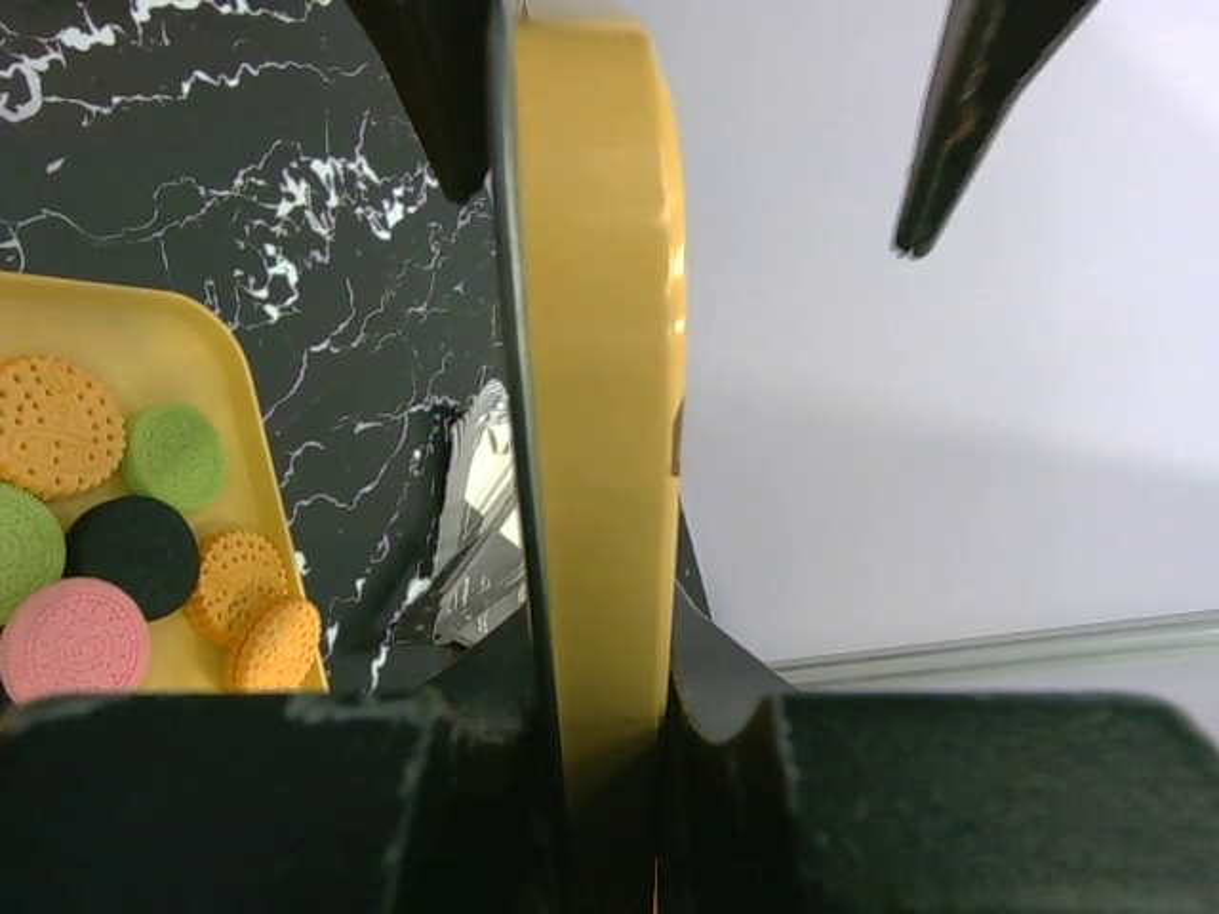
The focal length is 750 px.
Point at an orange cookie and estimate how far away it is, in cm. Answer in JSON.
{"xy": [61, 419], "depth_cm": 24.3}
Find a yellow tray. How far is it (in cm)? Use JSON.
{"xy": [159, 347], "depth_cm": 29.7}
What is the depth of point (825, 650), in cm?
86.2
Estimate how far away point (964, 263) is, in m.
0.620
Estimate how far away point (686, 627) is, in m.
0.099
